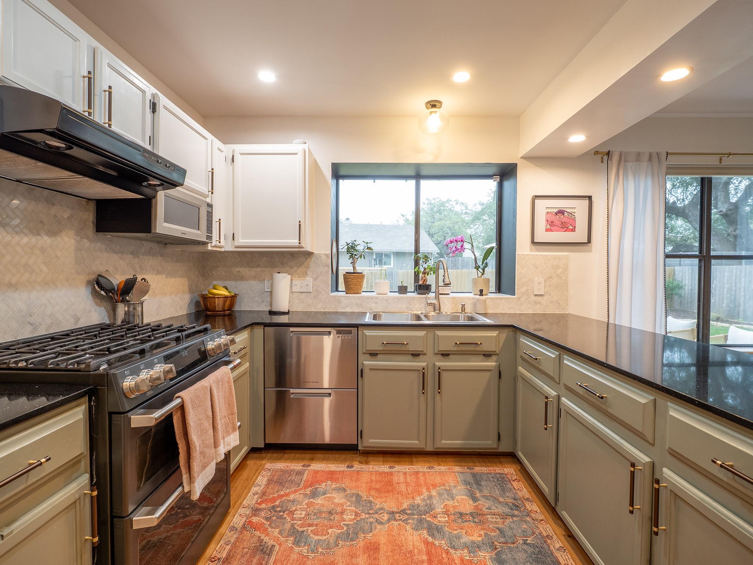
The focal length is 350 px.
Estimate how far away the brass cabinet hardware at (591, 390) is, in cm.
136.7
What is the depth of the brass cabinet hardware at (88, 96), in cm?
127.8
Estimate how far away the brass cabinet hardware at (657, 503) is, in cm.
103.4
